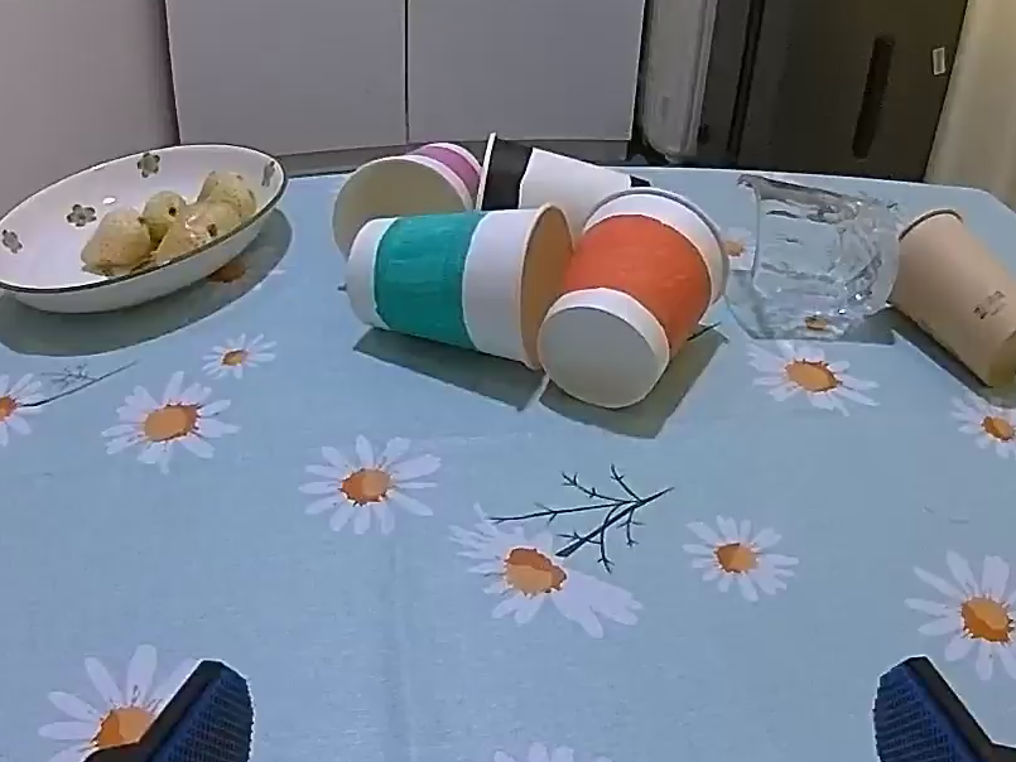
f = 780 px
**Question:** Were the wrist camera rolled upside down about its lens axis, would the tan cup at pixel (953, 289) show up to the left or right of the orange-sleeved paper cup at pixel (644, 278)?
**Answer:** left

**Question:** Sorting the tan cup at pixel (953, 289) and the orange-sleeved paper cup at pixel (644, 278) by pixel x in descending order, which comes first, the tan cup at pixel (953, 289) or the orange-sleeved paper cup at pixel (644, 278)?
**Answer:** the tan cup

